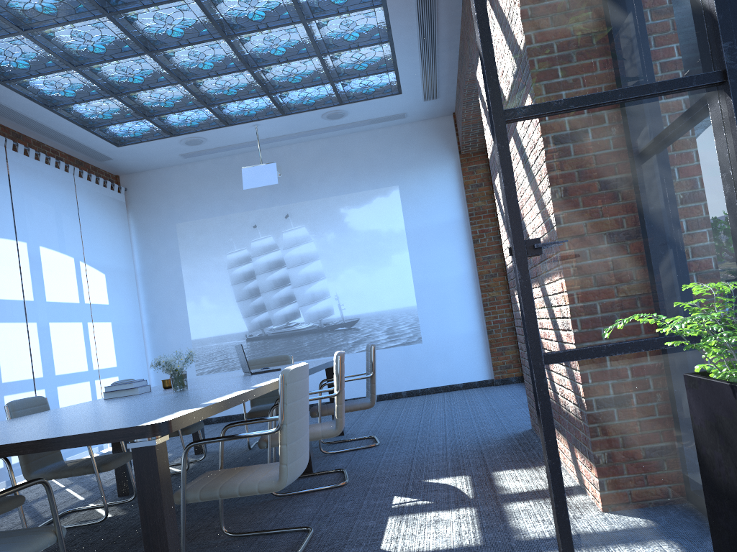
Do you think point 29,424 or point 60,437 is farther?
point 29,424

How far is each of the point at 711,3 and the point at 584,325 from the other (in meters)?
1.14

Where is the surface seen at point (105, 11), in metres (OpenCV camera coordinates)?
(-2.20, -2.43, 5.33)

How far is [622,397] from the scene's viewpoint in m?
2.10

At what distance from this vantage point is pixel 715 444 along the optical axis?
3.30ft

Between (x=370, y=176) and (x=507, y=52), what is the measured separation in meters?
7.38

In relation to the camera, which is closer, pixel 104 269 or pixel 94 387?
pixel 94 387

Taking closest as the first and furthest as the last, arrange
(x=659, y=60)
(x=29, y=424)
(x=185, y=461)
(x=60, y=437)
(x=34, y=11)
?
1. (x=659, y=60)
2. (x=60, y=437)
3. (x=185, y=461)
4. (x=29, y=424)
5. (x=34, y=11)

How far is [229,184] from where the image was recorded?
31.9 ft

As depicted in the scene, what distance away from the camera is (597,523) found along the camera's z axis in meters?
2.10

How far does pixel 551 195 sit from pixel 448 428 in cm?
432

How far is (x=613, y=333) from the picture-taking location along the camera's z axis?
211cm

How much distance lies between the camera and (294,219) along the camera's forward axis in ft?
31.4

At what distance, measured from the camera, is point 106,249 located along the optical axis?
9.03 m

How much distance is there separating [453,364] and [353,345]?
149cm

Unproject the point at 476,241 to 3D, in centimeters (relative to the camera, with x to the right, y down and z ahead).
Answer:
(155, -86, 917)

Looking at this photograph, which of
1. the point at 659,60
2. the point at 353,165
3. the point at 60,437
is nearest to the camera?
the point at 659,60

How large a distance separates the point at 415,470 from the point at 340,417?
2.23 feet

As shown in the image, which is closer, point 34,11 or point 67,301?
point 34,11

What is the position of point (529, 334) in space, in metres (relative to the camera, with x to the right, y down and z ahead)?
(0.53, 0.11, 2.11)

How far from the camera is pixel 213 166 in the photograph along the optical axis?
9.75 metres

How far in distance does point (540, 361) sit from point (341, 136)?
313 inches

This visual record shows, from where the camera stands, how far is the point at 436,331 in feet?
30.5
